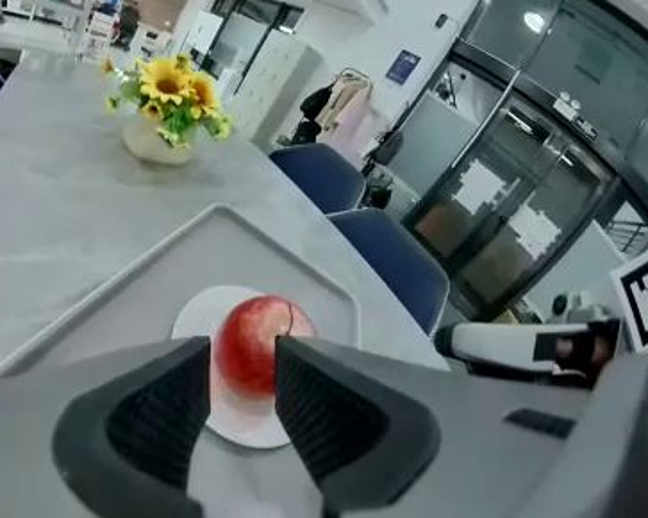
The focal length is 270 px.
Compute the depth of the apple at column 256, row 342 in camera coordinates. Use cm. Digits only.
18.6
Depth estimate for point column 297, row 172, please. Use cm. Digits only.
101.2
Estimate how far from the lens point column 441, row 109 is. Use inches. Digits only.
126.1
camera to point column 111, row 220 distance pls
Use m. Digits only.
0.244
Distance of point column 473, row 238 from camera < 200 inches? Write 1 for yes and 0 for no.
1
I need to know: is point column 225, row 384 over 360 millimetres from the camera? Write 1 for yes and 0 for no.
0
